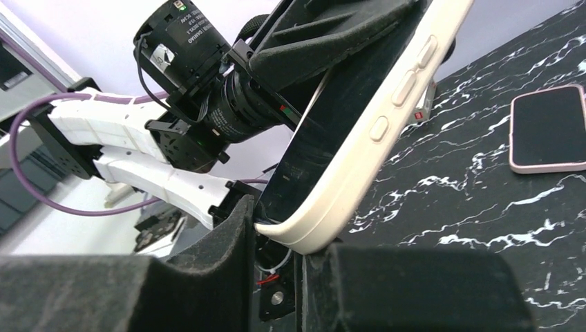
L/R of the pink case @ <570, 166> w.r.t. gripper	Right
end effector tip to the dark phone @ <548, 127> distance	40.0 centimetres
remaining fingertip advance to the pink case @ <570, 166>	12.3 centimetres
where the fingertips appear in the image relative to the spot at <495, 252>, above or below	Above
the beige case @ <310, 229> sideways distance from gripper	1.3 centimetres to the right
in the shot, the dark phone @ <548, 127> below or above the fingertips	Above
